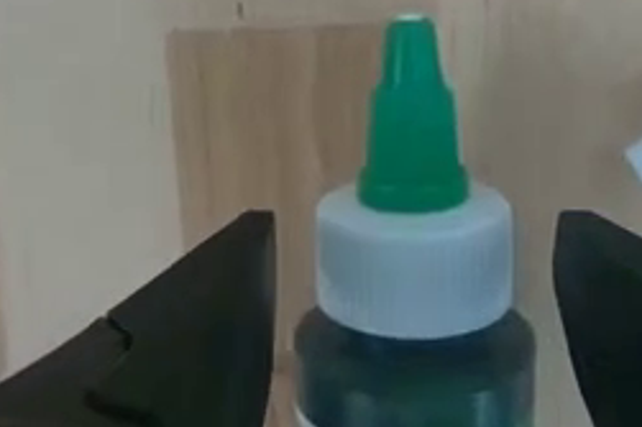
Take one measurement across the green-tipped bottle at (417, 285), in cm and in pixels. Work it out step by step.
Physical span ≈ 2.6 cm
Endpoints: (318, 285), (512, 285)
Apparent span = 512 - 318 = 194 px
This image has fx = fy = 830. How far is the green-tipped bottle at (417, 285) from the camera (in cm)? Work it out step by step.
Depth = focal length × physical span / apparent span = 830 × 2.6 / 194 = 11.1 cm
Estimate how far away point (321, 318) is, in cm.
11.3
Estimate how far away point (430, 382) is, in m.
0.10
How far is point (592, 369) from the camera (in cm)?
9.4
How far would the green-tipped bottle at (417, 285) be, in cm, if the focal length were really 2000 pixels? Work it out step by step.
Depth = focal length × physical span / apparent span = 2000 × 2.6 / 194 = 26.8 cm
